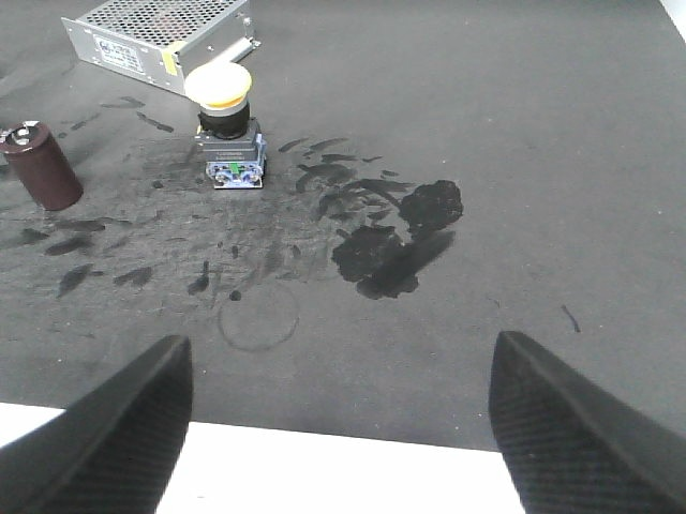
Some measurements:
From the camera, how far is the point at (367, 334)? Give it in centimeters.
28.3 centimeters.
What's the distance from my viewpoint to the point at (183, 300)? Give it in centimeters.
30.1 centimeters.
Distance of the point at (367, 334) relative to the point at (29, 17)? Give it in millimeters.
492 millimeters.
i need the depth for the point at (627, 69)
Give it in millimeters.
439 millimeters.
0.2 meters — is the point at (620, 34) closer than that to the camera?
No.
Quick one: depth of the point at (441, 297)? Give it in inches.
11.7 inches.
